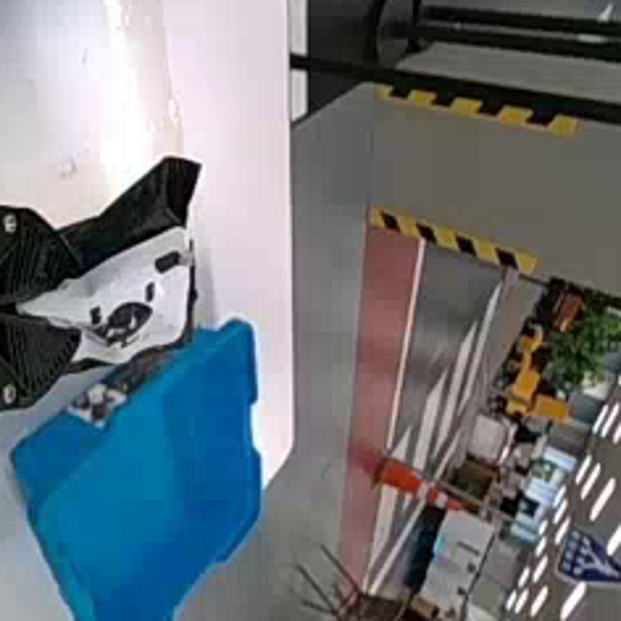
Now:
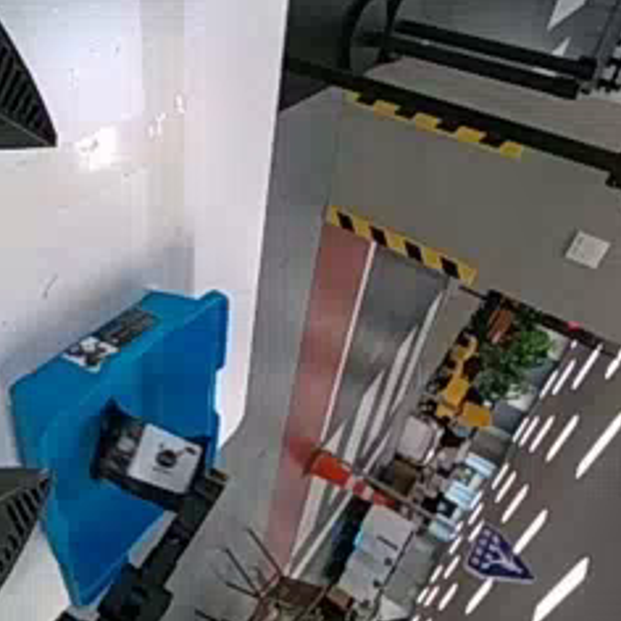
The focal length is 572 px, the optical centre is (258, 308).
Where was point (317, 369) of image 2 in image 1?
[374, 377]
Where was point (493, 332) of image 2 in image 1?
[560, 320]
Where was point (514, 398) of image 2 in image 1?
[590, 387]
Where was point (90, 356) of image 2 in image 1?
[97, 408]
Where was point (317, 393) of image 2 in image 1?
[378, 401]
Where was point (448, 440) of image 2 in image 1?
[523, 436]
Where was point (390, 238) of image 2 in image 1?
[440, 234]
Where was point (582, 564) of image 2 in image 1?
out of view
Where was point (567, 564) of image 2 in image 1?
out of view
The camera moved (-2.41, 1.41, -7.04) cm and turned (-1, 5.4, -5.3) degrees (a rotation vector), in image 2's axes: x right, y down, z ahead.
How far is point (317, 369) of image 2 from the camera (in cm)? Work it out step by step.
Match in image 1: (374, 377)
Lens distortion: small
With the camera's turn undone = (374, 377) rotated by (1, -5.4, 5.3) degrees = (312, 374)
Parallax in x = 312 - 317 = -5 px, too small to triangulate
Estimated depth ≈ 408.2 cm
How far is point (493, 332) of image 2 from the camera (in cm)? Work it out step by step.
Match in image 1: (560, 320)
Lens distortion: small
With the camera's turn undone = (560, 320) rotated by (1, -5.4, 5.3) degrees = (492, 334)
Parallax in y = 334 - 332 = 2 px, too small to triangulate
Estimated depth ≈ 997.8 cm
